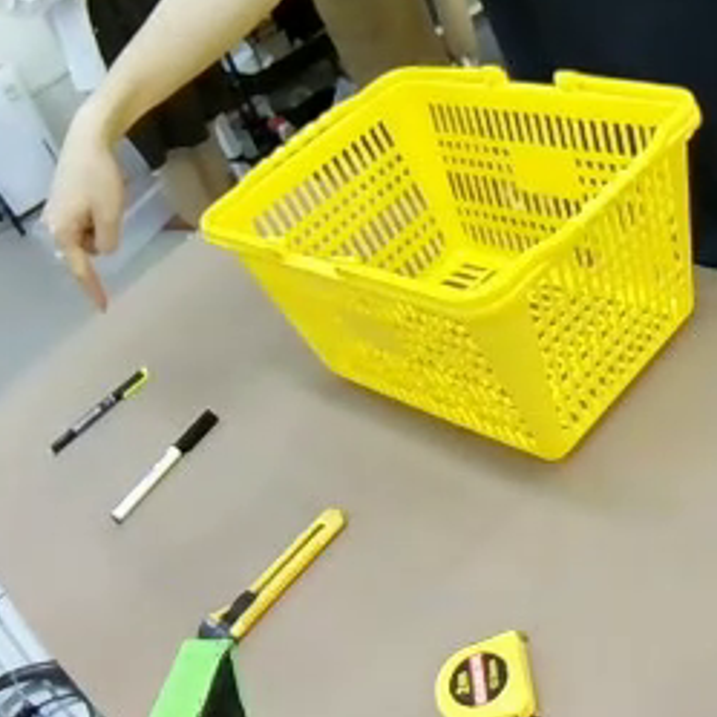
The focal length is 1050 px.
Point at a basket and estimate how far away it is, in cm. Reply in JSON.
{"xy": [467, 240], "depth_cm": 99.7}
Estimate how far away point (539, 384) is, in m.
0.696
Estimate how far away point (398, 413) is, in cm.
86.7
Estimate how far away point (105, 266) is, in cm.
329.1
